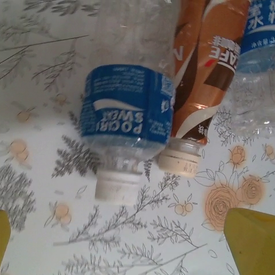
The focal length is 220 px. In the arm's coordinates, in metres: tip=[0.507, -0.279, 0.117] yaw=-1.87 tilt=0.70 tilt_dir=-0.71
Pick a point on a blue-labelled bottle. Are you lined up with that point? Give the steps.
Blue-labelled bottle: at (125, 111)
Going straight down, the gripper lands at: (79, 200)
Gap right in the picture ~ 0.015 m
Gap up in the picture ~ 0.056 m
Picture right, in the arm's axes = (cos(yaw), sin(yaw)) = (cos(-1.87), sin(-1.87)) = (-0.295, -0.956)
Picture up, in the arm's axes = (-sin(yaw), cos(yaw)) = (0.956, -0.295)
Move = gap right * picture right + gap up * picture up = 0.015 * (-0.295, -0.956) + 0.056 * (0.956, -0.295) = (0.049, -0.031) m
New position = tip + move = (0.507, -0.279) + (0.049, -0.031) = (0.556, -0.310) m
Length of the move = sqrt(0.049**2 + (-0.031)**2) = 0.058 m
Lined up (within 0.02 m)? 0.058 >= 0.02, so no
